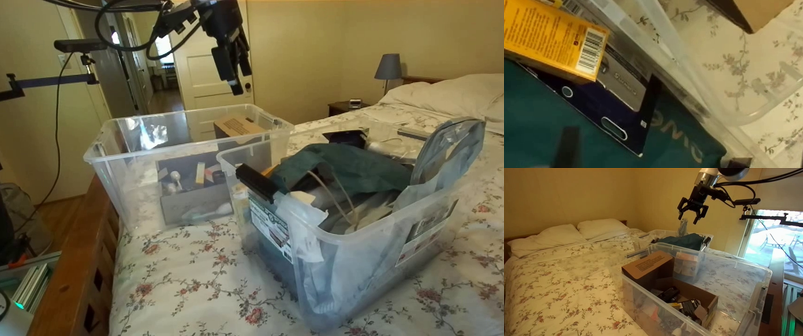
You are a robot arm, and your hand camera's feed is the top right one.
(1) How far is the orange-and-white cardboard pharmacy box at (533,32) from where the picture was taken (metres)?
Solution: ~0.336 m
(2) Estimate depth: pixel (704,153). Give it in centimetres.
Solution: ~47.8 cm
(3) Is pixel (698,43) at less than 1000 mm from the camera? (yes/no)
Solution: yes
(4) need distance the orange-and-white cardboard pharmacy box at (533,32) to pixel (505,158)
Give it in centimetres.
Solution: ~10.4 cm
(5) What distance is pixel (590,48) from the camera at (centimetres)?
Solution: ~35.9 cm
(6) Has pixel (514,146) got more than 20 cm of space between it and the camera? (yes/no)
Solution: yes
